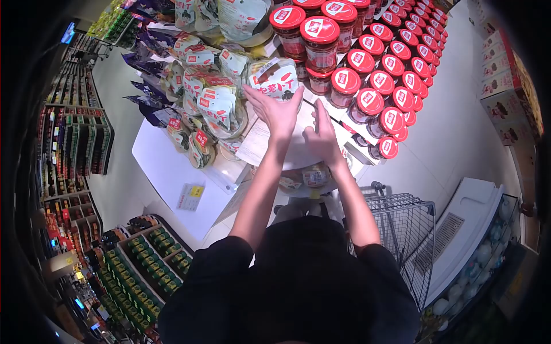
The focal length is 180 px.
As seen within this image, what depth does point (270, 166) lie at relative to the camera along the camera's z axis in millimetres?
369

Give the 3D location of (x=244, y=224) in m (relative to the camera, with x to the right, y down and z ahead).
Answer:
(-0.076, 0.098, 0.367)

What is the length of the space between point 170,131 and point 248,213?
0.496m

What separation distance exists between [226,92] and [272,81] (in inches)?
4.34

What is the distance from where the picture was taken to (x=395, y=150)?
1.426ft

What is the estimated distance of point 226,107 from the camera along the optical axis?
37.4 centimetres

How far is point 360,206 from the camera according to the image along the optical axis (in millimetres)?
369

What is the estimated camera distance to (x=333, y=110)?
0.446m

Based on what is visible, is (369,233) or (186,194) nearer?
(369,233)

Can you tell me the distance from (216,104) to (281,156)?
0.202m

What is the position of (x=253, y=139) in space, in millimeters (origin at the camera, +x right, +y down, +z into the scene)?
(-78, -117, 512)

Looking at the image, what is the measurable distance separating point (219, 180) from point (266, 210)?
418 mm

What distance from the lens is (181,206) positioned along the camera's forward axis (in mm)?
727

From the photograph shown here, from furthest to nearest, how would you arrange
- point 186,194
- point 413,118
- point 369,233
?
1. point 186,194
2. point 413,118
3. point 369,233

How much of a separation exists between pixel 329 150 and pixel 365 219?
0.178 metres

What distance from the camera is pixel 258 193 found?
0.371m

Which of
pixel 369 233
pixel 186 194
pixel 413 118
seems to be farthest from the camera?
pixel 186 194

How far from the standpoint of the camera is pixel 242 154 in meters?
0.520

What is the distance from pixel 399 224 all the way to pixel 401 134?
26.08 inches

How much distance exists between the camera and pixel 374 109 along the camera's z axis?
32.9 cm

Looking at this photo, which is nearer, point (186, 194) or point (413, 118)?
point (413, 118)

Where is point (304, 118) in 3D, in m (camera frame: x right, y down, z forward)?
(0.067, -0.165, 0.464)
